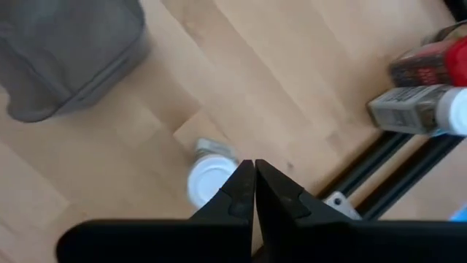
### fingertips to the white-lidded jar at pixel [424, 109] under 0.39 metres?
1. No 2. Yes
2

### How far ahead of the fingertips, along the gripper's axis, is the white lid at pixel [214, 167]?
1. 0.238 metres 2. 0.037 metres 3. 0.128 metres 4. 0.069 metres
4

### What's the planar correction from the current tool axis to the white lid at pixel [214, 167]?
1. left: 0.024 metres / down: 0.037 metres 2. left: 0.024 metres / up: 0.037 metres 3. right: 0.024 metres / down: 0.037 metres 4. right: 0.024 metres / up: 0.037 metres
1

